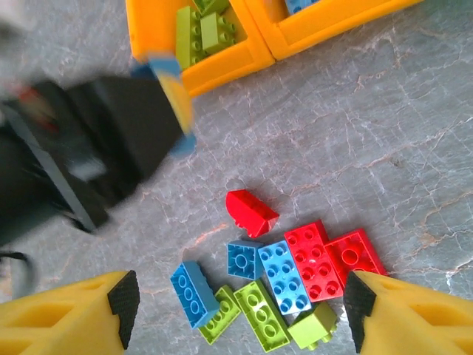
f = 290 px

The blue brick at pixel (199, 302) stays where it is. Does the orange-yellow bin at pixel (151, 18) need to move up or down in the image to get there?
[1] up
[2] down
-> 2
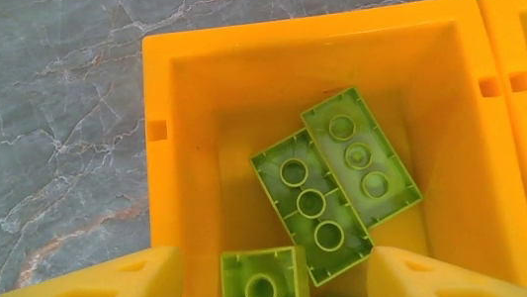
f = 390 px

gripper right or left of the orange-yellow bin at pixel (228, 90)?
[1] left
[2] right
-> 2
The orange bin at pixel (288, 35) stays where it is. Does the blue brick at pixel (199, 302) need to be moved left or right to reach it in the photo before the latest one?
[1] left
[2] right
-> 2
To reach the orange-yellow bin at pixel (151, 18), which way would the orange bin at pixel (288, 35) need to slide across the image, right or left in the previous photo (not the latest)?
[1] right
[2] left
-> 2
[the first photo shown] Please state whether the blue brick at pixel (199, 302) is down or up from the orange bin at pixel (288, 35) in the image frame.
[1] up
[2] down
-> 2
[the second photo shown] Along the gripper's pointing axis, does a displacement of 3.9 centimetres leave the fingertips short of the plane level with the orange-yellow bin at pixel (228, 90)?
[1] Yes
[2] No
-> 1
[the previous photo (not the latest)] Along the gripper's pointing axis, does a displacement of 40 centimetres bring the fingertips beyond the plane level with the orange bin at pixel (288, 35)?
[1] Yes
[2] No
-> 1
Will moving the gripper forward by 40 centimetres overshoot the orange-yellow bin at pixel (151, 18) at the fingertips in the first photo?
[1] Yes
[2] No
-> 1
